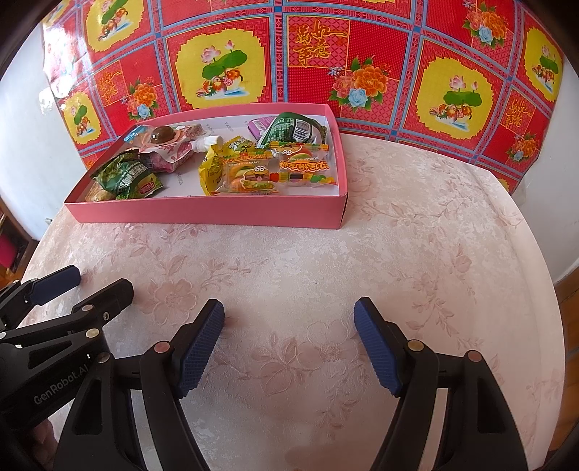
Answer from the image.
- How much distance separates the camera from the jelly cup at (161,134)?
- 18.2cm
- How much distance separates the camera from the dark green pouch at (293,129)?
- 18.0cm
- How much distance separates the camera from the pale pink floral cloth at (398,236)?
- 15.3cm
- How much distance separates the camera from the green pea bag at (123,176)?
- 15.4cm
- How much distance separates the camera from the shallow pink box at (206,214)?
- 14.7cm
